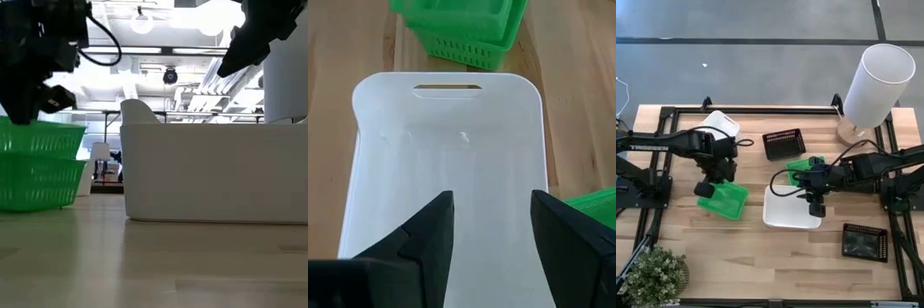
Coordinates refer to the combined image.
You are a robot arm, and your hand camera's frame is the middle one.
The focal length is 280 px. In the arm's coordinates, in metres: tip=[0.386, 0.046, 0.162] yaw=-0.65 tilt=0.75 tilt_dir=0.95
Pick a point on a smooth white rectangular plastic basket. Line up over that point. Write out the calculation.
Smooth white rectangular plastic basket: at (446, 171)
Spot straight below the gripper: (484, 240)
Error right in the image ≈ -0.039 m
Error up in the image ≈ 0.068 m
Image right, in the arm's axes = (cos(yaw), sin(yaw)) = (cos(-0.65), sin(-0.65)) = (0.796, -0.605)
Image up, in the arm's axes = (-sin(yaw), cos(yaw)) = (0.605, 0.796)
Move = error right × image right + error up × image up = -0.039 × (0.796, -0.605) + 0.068 × (0.605, 0.796) = (0.010, 0.078) m
Goal = tip + move = (0.386, 0.046) + (0.010, 0.078) = (0.396, 0.124) m
Distance to move = √(0.010² + 0.078²) = 0.079 m
Already lined up (within 0.02 m)? 0.079 ≥ 0.02, so no
